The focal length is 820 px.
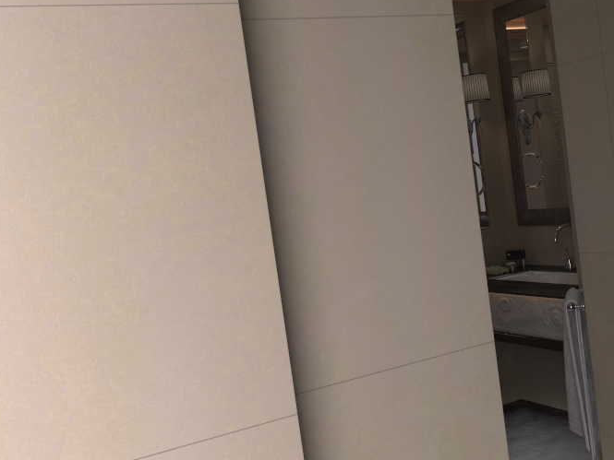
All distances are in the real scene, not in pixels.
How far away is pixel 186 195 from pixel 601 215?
1805 mm

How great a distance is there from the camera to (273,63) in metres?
1.38

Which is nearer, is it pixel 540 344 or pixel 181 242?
pixel 181 242

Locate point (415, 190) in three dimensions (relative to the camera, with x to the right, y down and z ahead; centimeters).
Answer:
(20, -7, 150)

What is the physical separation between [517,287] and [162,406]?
332cm

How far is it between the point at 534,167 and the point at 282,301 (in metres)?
3.67

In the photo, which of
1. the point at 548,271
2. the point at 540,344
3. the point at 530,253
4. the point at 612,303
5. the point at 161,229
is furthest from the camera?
the point at 530,253

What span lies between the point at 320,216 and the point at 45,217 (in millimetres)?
477

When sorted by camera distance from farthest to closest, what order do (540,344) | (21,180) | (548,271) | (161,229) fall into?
1. (548,271)
2. (540,344)
3. (161,229)
4. (21,180)

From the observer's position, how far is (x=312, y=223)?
1.41m

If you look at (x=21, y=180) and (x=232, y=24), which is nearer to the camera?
(x=21, y=180)

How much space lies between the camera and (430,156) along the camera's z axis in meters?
1.52

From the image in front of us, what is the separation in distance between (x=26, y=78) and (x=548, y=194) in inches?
156

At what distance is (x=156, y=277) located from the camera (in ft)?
3.88

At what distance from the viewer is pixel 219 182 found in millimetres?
1223

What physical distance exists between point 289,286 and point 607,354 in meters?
1.68

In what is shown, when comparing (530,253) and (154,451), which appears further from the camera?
(530,253)

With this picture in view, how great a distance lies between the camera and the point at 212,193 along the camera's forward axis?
122 cm

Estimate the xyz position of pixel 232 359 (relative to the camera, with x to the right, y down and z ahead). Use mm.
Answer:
(-111, 193, 1229)

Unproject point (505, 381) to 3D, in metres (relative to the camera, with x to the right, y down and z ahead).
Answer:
(1.24, 0.95, 5.03)

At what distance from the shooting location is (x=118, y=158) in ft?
3.81

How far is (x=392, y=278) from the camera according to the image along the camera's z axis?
4.85 ft

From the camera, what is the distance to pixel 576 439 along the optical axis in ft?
13.8
